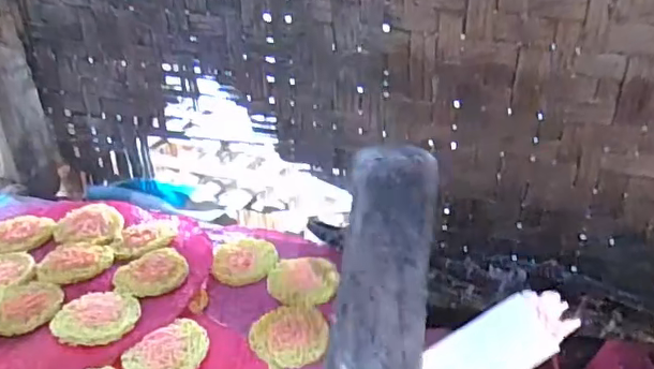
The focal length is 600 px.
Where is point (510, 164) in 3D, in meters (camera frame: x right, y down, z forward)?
(0.245, -0.026, 0.796)

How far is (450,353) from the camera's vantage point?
303 mm

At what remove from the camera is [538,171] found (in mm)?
786

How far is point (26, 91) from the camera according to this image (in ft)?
3.432

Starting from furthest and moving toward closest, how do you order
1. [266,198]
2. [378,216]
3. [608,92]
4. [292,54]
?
[266,198]
[292,54]
[608,92]
[378,216]

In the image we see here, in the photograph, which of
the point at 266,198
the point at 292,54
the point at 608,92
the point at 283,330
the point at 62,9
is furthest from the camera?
the point at 266,198

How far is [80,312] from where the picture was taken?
597mm

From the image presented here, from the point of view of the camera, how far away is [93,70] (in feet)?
3.350

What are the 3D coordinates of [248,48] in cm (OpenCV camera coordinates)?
(-11.7, -20.1, 88.5)

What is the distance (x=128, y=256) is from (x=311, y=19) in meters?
0.395

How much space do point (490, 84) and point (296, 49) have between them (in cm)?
27.9

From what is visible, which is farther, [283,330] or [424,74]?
[424,74]

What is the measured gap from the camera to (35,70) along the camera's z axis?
104.9 centimetres

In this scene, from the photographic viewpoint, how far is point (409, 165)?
14.8 centimetres

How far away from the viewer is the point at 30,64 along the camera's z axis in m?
1.040

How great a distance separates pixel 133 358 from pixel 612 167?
598mm

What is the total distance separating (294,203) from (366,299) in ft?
3.080

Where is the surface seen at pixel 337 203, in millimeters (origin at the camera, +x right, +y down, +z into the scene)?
(19, 34, 1093)

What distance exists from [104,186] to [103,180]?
0.037 ft

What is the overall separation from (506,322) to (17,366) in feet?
1.531

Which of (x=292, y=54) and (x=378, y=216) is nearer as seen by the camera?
(x=378, y=216)

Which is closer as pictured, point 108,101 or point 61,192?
point 108,101

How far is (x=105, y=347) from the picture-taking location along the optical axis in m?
0.568
